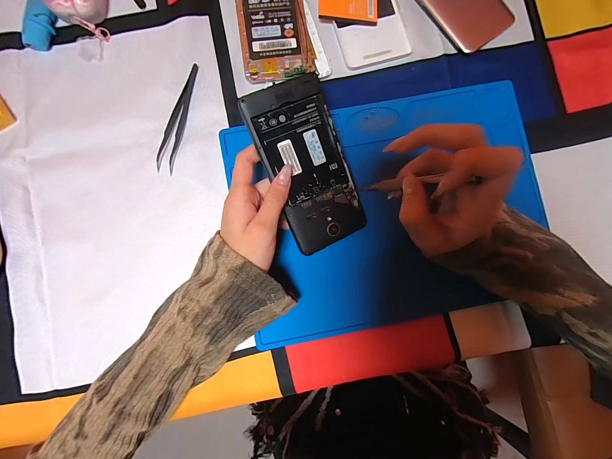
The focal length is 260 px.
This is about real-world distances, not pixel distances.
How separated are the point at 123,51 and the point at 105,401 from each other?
336 millimetres

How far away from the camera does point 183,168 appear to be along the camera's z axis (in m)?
0.275

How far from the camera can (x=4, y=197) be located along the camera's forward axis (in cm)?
26.7

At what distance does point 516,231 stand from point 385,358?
169 mm

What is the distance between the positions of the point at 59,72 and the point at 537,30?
523 millimetres

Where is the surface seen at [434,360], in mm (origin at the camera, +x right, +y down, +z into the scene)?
(129, 131, 266)

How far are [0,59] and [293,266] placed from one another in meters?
0.374

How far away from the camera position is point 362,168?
0.277 metres

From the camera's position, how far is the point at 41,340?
0.262m

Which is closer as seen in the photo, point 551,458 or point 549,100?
point 549,100

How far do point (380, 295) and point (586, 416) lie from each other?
0.663 meters

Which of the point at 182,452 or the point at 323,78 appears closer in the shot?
the point at 323,78

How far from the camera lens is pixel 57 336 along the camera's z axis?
26.2cm

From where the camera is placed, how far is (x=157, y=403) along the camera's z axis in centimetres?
22.6

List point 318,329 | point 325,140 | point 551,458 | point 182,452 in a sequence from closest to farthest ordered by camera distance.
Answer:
1. point 325,140
2. point 318,329
3. point 551,458
4. point 182,452

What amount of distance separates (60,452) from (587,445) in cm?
88.4

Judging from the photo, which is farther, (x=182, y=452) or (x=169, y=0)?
(x=182, y=452)

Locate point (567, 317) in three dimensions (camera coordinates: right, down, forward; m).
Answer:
(0.230, 0.077, 0.233)

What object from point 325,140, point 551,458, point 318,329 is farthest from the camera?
point 551,458

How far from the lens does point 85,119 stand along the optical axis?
0.900ft

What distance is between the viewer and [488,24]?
29.0 cm

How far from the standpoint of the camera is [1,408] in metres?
0.348

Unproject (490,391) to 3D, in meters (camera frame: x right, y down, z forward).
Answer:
(0.649, 0.570, 0.932)
